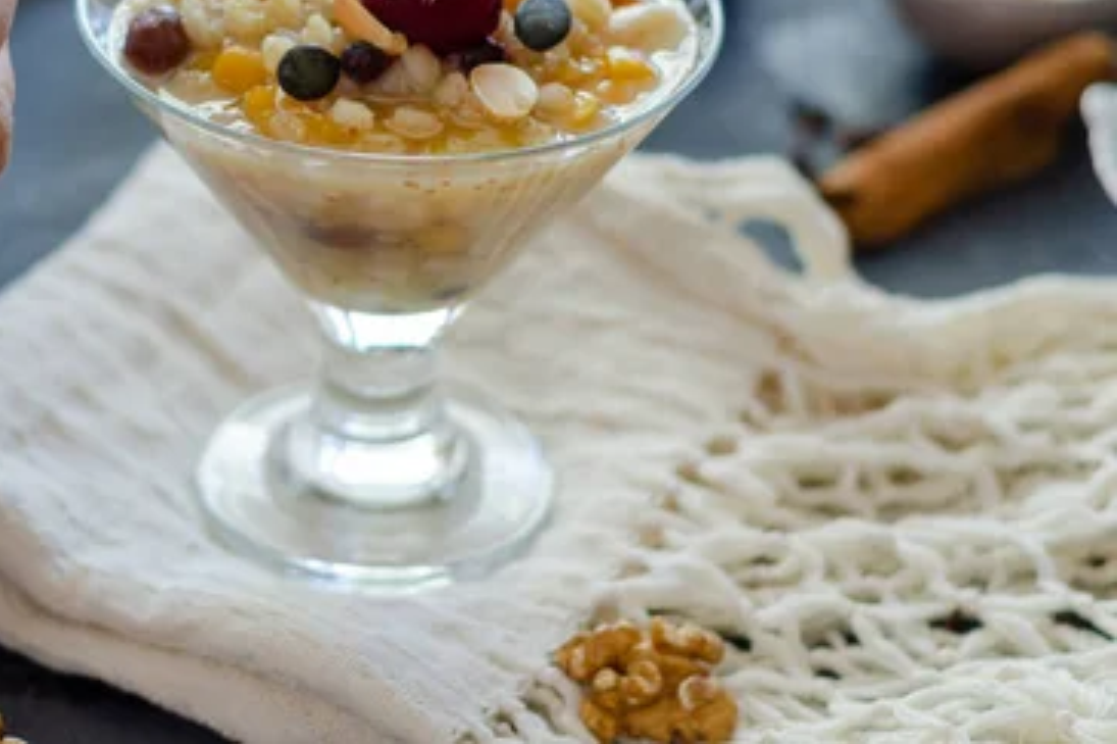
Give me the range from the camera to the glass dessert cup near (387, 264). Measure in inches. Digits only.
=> 24.3
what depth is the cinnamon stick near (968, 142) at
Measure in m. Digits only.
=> 0.749
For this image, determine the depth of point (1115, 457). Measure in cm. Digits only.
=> 64.8
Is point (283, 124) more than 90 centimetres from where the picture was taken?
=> nope
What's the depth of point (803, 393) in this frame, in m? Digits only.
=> 0.678
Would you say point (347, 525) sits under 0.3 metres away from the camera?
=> nope
